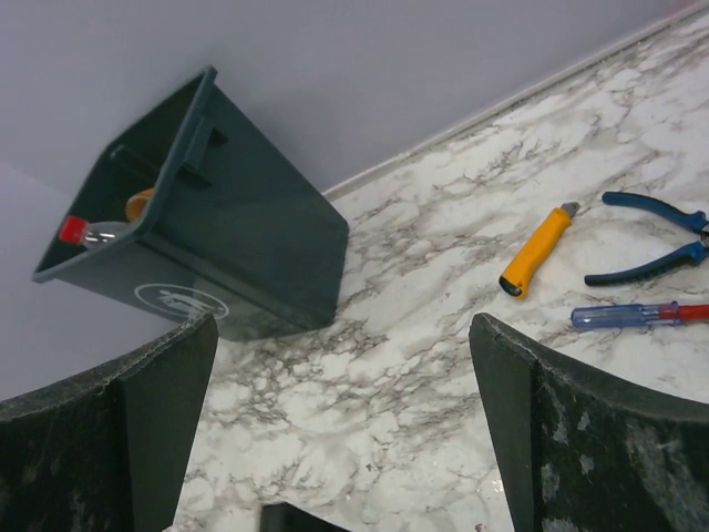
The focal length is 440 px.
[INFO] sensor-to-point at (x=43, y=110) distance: 74.1 cm
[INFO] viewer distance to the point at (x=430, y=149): 75.8 cm
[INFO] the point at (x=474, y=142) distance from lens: 70.1 cm
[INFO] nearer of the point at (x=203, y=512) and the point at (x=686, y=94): the point at (x=686, y=94)
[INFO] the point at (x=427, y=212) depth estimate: 69.0 cm
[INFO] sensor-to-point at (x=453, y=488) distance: 47.0 cm
